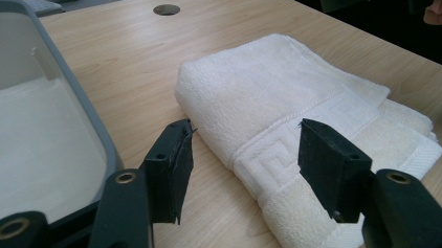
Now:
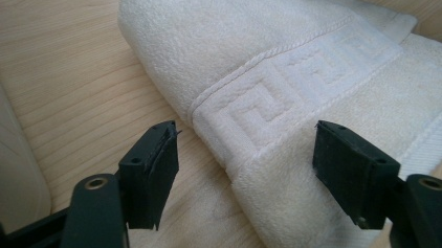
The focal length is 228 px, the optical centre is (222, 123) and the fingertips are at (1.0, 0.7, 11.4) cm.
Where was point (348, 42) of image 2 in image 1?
[339, 108]
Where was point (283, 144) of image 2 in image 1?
[296, 183]
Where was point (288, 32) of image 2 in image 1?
[297, 103]
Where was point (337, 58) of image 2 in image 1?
[332, 121]
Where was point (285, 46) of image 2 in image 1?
[295, 114]
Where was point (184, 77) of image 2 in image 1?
[228, 137]
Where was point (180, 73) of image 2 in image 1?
[225, 134]
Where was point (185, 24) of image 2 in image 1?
[227, 100]
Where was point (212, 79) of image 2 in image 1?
[247, 138]
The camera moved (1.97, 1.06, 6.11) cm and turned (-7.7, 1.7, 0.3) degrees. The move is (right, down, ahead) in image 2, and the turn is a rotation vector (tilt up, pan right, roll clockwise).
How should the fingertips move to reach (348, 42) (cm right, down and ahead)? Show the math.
Same point in image 1: (339, 108)
Lens distortion: small
Without the rotation = (339, 108) rotated by (7.7, -1.7, -0.3) degrees = (332, 77)
Parallax in y = 77 - 42 = 35 px
Pixels from centre = 77 - 123 = -46 px
Depth = (focal length * move down - pixels from centre * move ahead) / parallax = (228 * 1.06 - (-46) * 6.11) / 35 = (241.68 - (-281.06)) / 35 = 522.74 / 35 = 14.9 cm
Right of the camera = (x - centre x) * depth / focal length = (348 - 222) * 14.9 / 228 = 8.2 cm
Down from the camera = (y - centre y) * depth / focal length = (42 - 123) * 14.9 / 228 = -5.3 cm
Offset = (right, down, depth) - fingertips = (8.2, -5.3, 14.9) - (1.0, 0.7, 11.4) = (7.2, -6.0, 3.5) cm
Between the fingers? no
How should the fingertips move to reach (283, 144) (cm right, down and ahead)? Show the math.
Same point in image 1: (296, 183)
Lens distortion: small
Without the rotation = (296, 183) rotated by (7.7, -1.7, -0.3) degrees = (287, 150)
Parallax in y = 150 - 144 = 6 px, too small to triangulate
Depth by eye: about 11.0 cm
Right of the camera = (x - centre x) * depth / focal length = (283 - 222) * 11.0 / 228 = 2.9 cm
Down from the camera = (y - centre y) * depth / focal length = (144 - 123) * 11.0 / 228 = 1.0 cm
Offset = (right, down, depth) - fingertips = (2.9, 1.0, 11.0) - (1.0, 0.7, 11.4) = (1.9, 0.3, -0.4) cm
Between the fingers? yes
